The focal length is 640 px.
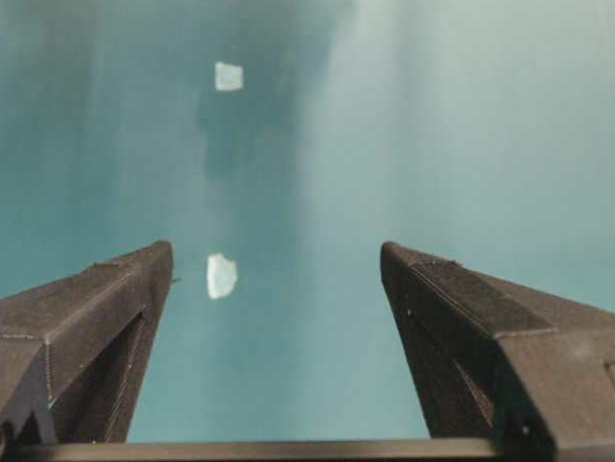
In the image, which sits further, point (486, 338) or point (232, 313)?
point (232, 313)

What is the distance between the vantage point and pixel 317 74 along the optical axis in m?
0.293

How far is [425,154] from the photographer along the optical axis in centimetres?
28.8

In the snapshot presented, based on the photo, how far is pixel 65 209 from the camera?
263 mm

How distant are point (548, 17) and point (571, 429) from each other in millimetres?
276

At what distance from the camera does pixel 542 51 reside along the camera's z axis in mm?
309

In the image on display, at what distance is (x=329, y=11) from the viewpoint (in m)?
0.302

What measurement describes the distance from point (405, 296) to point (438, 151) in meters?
0.156

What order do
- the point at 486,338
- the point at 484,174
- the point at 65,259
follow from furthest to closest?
the point at 484,174
the point at 65,259
the point at 486,338

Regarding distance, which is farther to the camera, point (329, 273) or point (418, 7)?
point (418, 7)

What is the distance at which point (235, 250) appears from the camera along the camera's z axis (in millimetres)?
267

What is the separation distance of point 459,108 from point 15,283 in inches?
8.15

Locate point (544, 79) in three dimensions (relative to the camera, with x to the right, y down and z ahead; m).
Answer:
(0.113, -0.072, 0.305)

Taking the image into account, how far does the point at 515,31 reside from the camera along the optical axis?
0.310 m

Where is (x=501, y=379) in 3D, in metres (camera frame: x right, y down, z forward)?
(0.030, 0.023, 0.100)

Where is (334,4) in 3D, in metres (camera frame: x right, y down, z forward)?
(0.013, -0.108, 0.303)

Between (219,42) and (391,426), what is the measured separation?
0.602ft

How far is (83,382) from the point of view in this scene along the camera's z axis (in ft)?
0.422

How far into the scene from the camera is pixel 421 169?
0.286m

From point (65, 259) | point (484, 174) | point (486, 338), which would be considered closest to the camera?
point (486, 338)

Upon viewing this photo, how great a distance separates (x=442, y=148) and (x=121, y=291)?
201 mm

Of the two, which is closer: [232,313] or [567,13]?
[232,313]

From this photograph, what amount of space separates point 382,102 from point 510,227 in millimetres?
80
